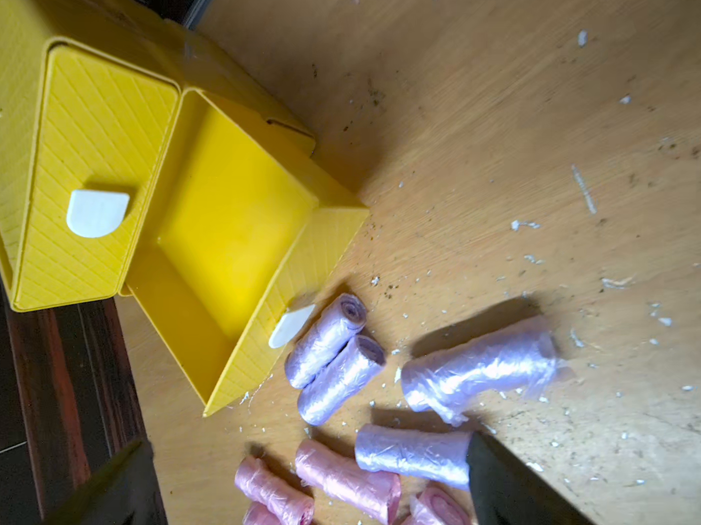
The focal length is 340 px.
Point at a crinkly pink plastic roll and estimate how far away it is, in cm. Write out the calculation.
Pixel: (261, 485)
Edges: (240, 463), (309, 523)
Span in the image = sqrt((309 - 240)^2 + (523 - 463)^2) = 91 px
Physical span: about 9.9 cm
Depth = focal length * physical span / span in the image = 340 * 9.9 / 91 = 37.0 cm
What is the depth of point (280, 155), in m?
0.210
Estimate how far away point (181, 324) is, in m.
0.311
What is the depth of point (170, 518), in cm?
58.6
